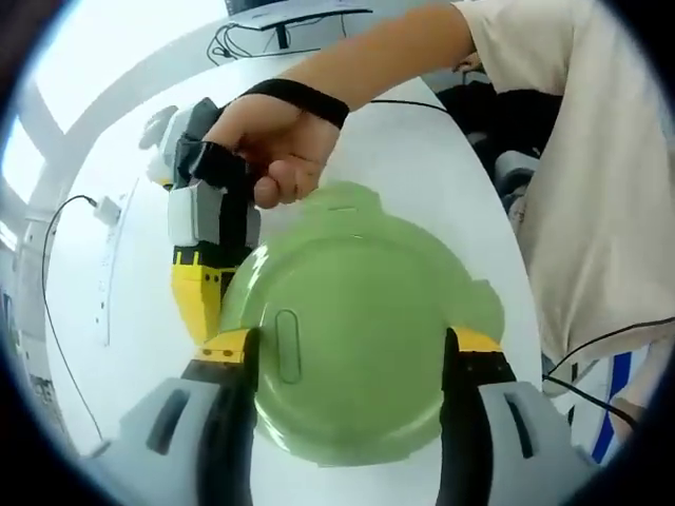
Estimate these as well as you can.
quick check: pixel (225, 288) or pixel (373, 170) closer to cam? pixel (225, 288)
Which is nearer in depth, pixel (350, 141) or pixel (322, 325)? pixel (322, 325)
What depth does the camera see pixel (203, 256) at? 10 centimeters
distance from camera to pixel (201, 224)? 10 centimeters
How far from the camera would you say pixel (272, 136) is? 14 centimeters
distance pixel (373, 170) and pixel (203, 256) 21 centimeters
